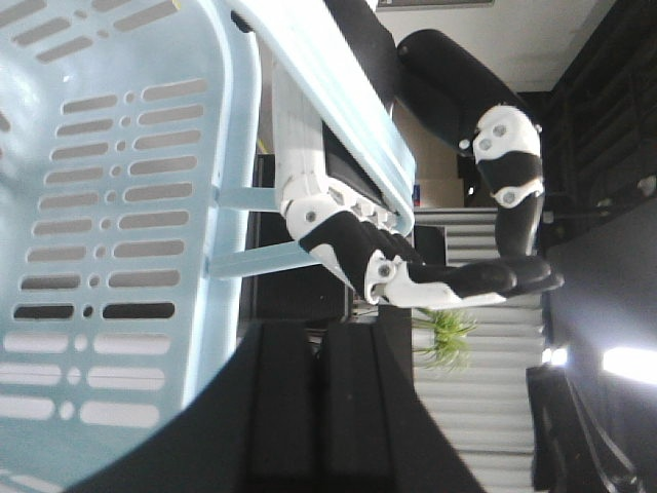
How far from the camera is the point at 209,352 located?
0.825ft

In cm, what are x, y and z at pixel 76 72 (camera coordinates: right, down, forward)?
(-14.6, -9.2, 31.0)

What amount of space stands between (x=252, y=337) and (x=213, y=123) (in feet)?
0.685

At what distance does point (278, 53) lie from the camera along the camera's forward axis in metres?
0.153

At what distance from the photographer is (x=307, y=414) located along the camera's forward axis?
7.8 cm

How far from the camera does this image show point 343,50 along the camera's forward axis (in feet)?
0.575

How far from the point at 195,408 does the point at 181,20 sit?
0.246 meters

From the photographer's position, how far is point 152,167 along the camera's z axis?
290 mm

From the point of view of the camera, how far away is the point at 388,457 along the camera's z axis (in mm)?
71

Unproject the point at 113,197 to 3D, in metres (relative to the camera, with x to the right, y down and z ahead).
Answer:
(-0.116, -0.015, 0.290)

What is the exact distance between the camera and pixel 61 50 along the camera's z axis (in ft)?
0.975

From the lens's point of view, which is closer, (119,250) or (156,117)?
(119,250)

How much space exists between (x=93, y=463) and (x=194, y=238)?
113mm

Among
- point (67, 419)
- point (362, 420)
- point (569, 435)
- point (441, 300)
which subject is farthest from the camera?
point (569, 435)

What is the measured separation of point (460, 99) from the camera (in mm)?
223

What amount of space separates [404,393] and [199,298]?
183 mm

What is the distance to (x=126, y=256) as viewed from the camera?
0.274 metres

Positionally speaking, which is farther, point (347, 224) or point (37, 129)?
point (37, 129)

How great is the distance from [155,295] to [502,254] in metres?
0.170

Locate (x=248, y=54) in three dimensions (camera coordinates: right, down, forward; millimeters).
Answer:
(-39, -97, 291)

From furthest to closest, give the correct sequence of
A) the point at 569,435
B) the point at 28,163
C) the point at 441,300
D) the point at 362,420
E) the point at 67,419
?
the point at 28,163
the point at 569,435
the point at 67,419
the point at 441,300
the point at 362,420

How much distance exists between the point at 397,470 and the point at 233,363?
3.5cm

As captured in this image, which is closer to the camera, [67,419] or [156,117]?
[67,419]
